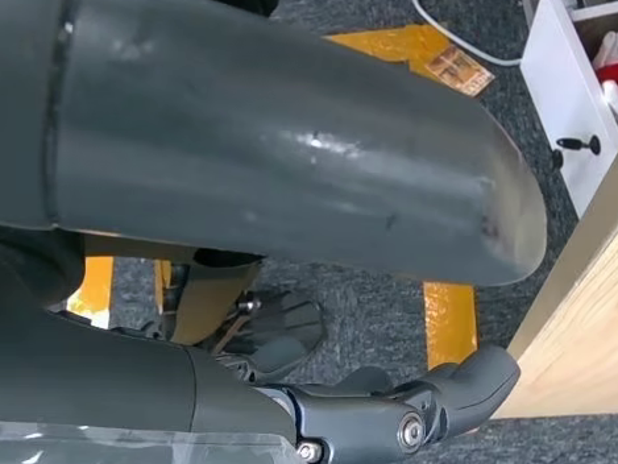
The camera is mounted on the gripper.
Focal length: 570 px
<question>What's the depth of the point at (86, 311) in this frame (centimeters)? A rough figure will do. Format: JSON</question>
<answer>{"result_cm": 73}</answer>
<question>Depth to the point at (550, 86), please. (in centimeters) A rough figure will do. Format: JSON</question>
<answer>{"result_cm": 64}</answer>
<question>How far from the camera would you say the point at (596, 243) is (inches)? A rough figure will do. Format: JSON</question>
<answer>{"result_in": 5}</answer>
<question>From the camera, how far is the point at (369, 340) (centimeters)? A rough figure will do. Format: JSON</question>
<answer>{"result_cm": 64}</answer>
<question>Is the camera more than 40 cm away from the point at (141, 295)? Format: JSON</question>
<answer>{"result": true}</answer>
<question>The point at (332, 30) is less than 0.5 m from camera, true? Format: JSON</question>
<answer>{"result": false}</answer>
